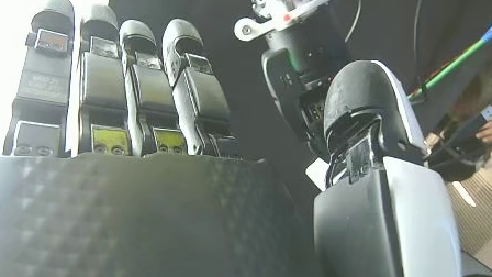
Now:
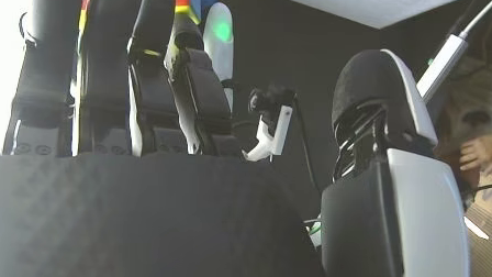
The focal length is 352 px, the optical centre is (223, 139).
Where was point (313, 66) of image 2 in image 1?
out of view
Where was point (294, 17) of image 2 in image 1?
out of view
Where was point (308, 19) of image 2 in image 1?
out of view
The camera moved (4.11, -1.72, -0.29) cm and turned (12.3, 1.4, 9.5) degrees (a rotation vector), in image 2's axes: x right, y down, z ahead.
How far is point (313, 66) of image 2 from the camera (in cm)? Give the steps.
In image 1: out of view, so can't triangulate
Estimated depth: about 80.9 cm
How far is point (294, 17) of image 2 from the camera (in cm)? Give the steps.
In image 1: out of view, so can't triangulate
Estimated depth: about 79.4 cm
